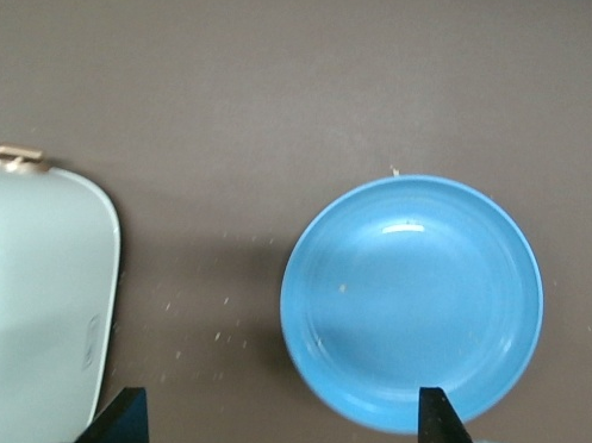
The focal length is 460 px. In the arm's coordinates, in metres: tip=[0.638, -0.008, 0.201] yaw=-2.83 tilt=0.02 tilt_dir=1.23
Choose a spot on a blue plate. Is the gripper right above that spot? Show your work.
Blue plate: pixel (412, 301)
Where the gripper would land: (303, 278)
Gap right in the image ≈ 0.086 m
Gap up in the image ≈ -0.023 m
Image right, in the arm's axes = (cos(yaw), sin(yaw)) = (cos(-2.83), sin(-2.83)) = (-0.952, -0.307)
Image up, in the arm's axes = (-sin(yaw), cos(yaw)) = (0.307, -0.952)
Move = gap right × image right + gap up × image up = 0.086 × (-0.952, -0.307) + (-0.023) × (0.307, -0.952) = (-0.089, -0.005) m
Target = tip + move = (0.638, -0.008) + (-0.089, -0.005) = (0.549, -0.013) m
Distance to move = √((-0.089)² + (-0.005)²) = 0.089 m
Lined up (within 0.02 m)? 0.089 ≥ 0.02, so no
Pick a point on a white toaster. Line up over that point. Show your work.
White toaster: pixel (13, 314)
Where the gripper would land: (303, 278)
Gap right in the image ≈ -0.147 m
Gap up in the image ≈ 0.010 m (measured in the arm's xy plane; from this camera angle, the point appears below the landing spot)
Image right, in the arm's axes = (cos(yaw), sin(yaw)) = (cos(-2.83), sin(-2.83)) = (-0.952, -0.307)
Image up, in the arm's axes = (-sin(yaw), cos(yaw)) = (0.307, -0.952)
Move = gap right × image right + gap up × image up = -0.147 × (-0.952, -0.307) + 0.010 × (0.307, -0.952) = (0.143, 0.036) m
Target = tip + move = (0.638, -0.008) + (0.143, 0.036) = (0.781, 0.028) m
Distance to move = √(0.143² + 0.036²) = 0.147 m
Lined up before moving (within 0.02 m)? 0.147 ≥ 0.02, so no
